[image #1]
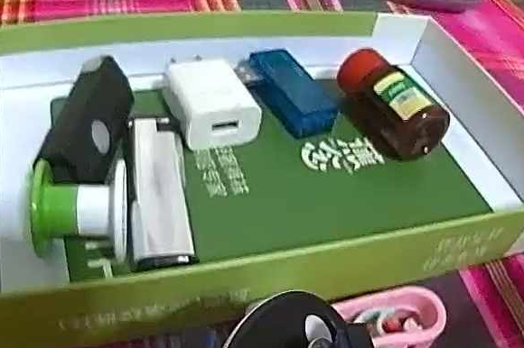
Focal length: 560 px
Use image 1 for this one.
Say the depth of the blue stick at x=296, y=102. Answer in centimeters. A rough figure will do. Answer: The blue stick at x=296, y=102 sits about 25 cm away.
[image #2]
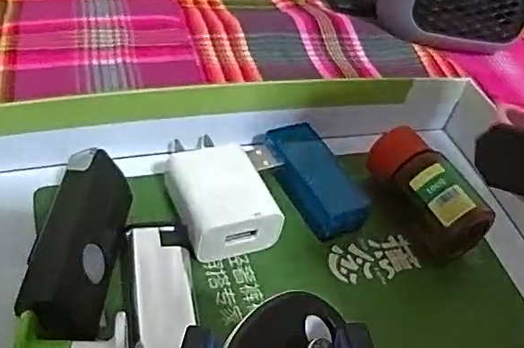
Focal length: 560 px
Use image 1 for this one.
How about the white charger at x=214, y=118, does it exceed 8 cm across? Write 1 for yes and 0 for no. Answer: 0
